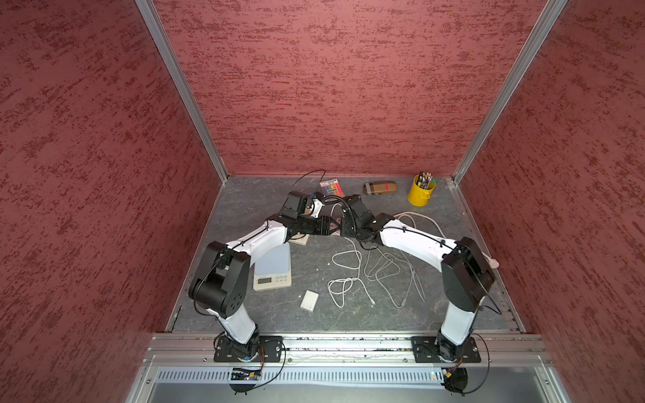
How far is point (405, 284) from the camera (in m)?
0.89
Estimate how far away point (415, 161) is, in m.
1.19
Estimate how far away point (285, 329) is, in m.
0.80
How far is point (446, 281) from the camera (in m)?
0.50
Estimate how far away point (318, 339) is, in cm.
78.5
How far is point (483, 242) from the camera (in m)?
1.06
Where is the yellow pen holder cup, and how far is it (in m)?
(422, 186), 1.022 m
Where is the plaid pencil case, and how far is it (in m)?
(384, 187), 1.145 m
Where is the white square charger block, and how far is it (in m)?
(308, 303), 0.825 m
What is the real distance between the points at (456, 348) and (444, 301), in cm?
23.2
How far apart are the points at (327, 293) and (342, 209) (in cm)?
33.4
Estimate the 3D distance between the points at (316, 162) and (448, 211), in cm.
65.7
